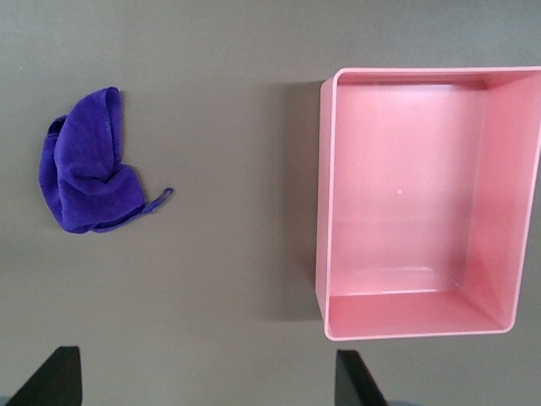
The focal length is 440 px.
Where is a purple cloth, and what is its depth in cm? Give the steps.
Position in the image: (93, 192)
Edge pixels: (65, 115), (124, 222)
Span in pixels = √((124 − 65)² + (222 − 115)²) = 122 px
Real span ≈ 15.1 cm
Depth = focal length × real span / span in pixels = 440 × 15.1 / 122 = 54.5 cm
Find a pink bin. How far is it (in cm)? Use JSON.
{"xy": [431, 150], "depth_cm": 57.4}
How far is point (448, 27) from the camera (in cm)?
54.1
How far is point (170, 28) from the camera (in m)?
0.53
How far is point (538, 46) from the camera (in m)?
0.55
